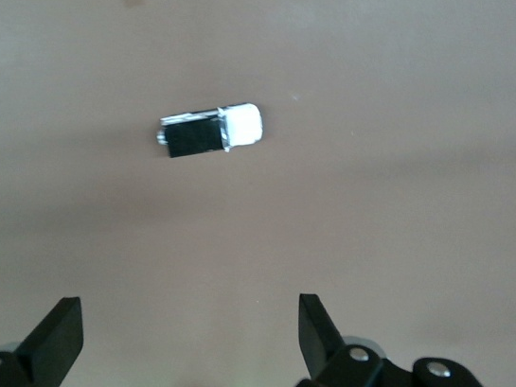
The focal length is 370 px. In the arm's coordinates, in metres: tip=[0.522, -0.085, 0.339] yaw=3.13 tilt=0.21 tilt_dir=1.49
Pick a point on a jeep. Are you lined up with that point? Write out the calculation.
Jeep: pixel (210, 131)
Where the gripper would land: (211, 138)
Gap right in the image ≈ 0.000 m
Gap up in the image ≈ 0.010 m
Image right, in the arm's axes = (cos(yaw), sin(yaw)) = (cos(3.13), sin(3.13)) = (-1.000, 0.012)
Image up, in the arm's axes = (-sin(yaw), cos(yaw)) = (-0.012, -1.000)
Move = gap right × image right + gap up × image up = 0.000 × (-1.000, 0.012) + 0.010 × (-0.012, -1.000) = (0.000, -0.010) m
New position = tip + move = (0.522, -0.085) + (0.000, -0.010) = (0.522, -0.095) m
Length of the move = √(0.000² + (-0.010)²) = 0.010 m
Lined up (within 0.02 m)? 0.010 < 0.02, so yes
